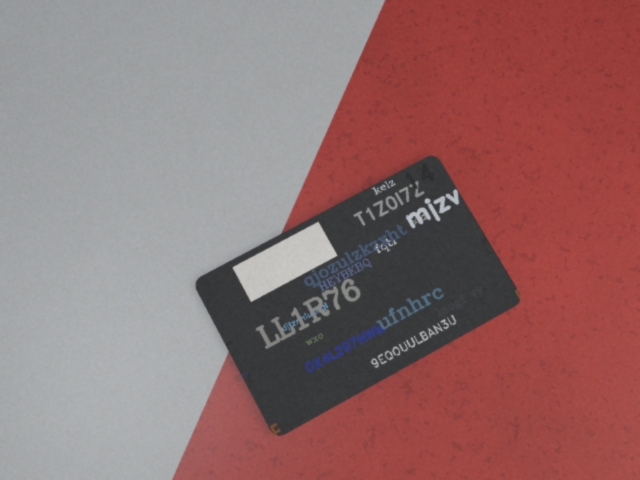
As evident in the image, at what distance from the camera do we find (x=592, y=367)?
0.297 metres

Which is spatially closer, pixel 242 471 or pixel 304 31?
pixel 242 471

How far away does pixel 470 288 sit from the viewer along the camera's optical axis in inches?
11.82

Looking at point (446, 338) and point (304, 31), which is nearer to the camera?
point (446, 338)

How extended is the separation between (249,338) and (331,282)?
1.18 inches

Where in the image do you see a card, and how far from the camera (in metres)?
[356,294], 0.300 metres

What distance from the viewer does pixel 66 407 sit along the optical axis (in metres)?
0.292

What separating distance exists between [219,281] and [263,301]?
0.015m

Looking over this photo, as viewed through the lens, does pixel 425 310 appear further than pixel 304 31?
No

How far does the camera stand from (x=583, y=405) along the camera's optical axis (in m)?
0.294

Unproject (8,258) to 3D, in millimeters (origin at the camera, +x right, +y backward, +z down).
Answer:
(-95, -302, 6)

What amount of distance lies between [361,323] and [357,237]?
0.027m

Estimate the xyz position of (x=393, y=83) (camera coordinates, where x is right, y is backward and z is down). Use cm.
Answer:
(2.4, -31.6, -5.0)

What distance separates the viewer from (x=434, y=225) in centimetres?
30.5

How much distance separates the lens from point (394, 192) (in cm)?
30.7

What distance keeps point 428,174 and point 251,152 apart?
2.20 inches

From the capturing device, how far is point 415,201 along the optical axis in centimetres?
30.6

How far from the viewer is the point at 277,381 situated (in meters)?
0.293
